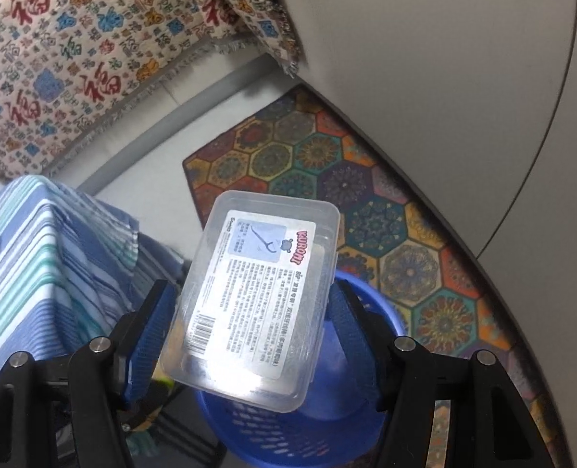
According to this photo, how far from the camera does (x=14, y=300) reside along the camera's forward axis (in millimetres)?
199

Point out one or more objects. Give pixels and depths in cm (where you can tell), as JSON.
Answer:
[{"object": "clear plastic box", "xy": [257, 290]}, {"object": "stand", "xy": [50, 256], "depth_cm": 21.6}, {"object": "basket", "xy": [266, 439]}]

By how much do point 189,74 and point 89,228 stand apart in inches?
27.20

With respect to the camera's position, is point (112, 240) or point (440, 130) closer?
point (440, 130)

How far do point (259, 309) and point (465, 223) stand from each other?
0.409 metres

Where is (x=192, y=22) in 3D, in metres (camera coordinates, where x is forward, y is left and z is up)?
(0.667, 0.265, 0.619)

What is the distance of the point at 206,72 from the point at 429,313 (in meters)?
0.919

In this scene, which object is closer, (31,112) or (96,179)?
(31,112)

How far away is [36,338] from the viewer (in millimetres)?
167

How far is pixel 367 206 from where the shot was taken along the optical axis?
2.093ft

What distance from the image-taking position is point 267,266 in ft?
0.401

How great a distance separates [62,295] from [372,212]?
58.0 centimetres

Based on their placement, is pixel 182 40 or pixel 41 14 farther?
pixel 182 40

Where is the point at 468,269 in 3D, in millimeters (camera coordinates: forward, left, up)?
(509, -361, -76)

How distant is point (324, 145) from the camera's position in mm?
747

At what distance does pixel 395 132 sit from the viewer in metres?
0.462

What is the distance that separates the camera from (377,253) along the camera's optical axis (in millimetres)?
587

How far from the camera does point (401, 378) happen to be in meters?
0.070
